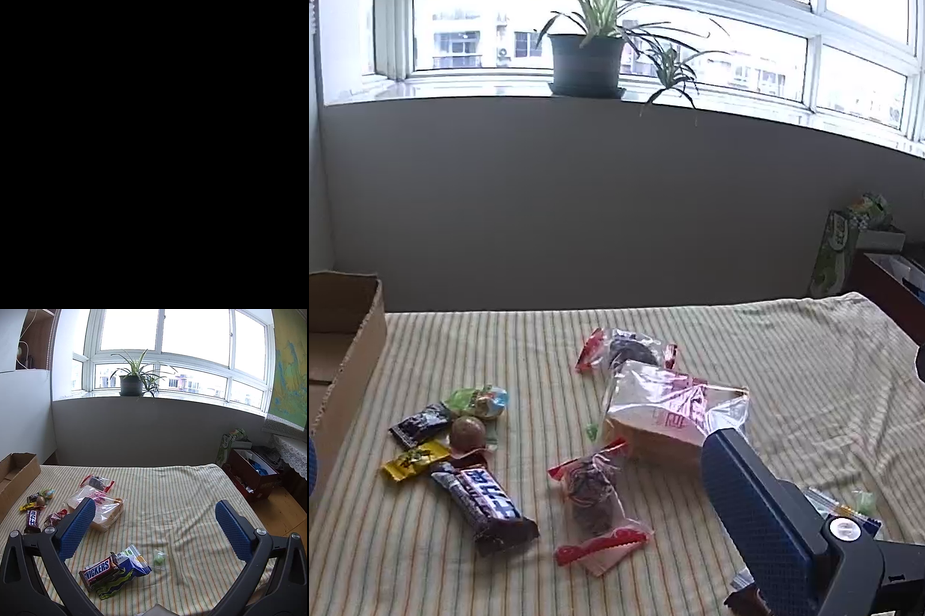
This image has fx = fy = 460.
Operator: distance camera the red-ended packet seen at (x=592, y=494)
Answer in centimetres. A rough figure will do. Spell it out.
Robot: twenty-five centimetres
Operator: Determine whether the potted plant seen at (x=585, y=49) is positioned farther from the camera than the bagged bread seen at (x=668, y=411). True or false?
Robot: true
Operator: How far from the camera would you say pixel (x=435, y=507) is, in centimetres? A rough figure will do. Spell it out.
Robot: twenty-six centimetres
